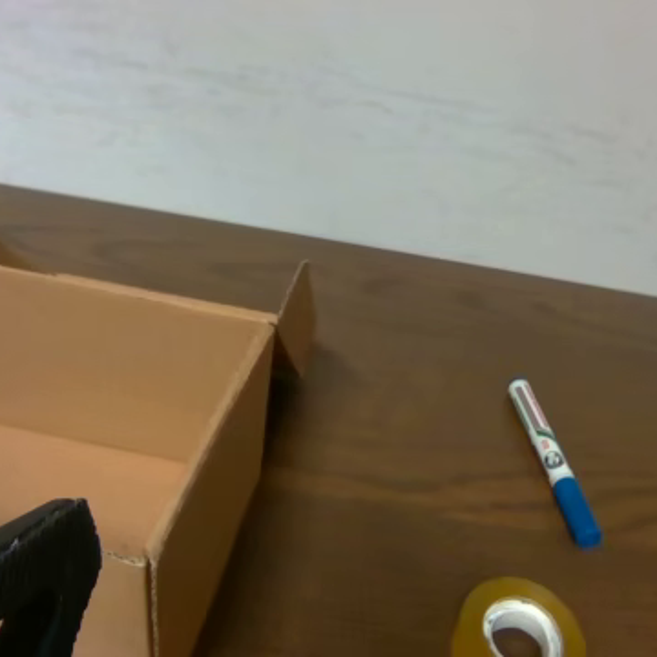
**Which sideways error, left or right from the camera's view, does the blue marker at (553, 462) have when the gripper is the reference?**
right

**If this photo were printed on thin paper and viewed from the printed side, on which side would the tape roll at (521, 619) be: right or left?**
right

